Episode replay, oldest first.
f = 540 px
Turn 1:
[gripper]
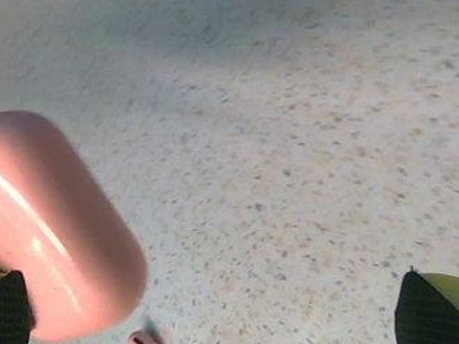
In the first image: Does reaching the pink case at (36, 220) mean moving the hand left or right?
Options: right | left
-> left
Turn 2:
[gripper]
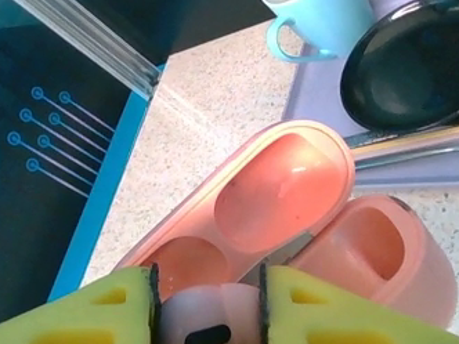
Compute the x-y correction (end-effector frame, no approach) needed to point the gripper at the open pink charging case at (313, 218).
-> Right by 2.0cm, then up by 0.6cm.
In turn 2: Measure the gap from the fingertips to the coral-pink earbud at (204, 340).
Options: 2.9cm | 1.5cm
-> 1.5cm
